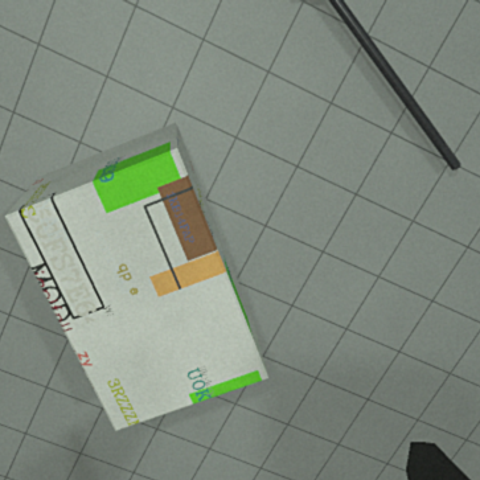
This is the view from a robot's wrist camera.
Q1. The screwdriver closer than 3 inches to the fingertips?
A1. no

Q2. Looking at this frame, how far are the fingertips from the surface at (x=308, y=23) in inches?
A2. About 5.8 inches from the surface at (x=308, y=23).

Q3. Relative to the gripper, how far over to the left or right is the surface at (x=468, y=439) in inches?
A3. About 4.9 inches to the right, I think.

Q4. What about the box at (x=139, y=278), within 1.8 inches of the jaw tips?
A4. no

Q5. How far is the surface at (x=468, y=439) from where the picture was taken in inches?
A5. Roughly 10.1 inches from the viewpoint.

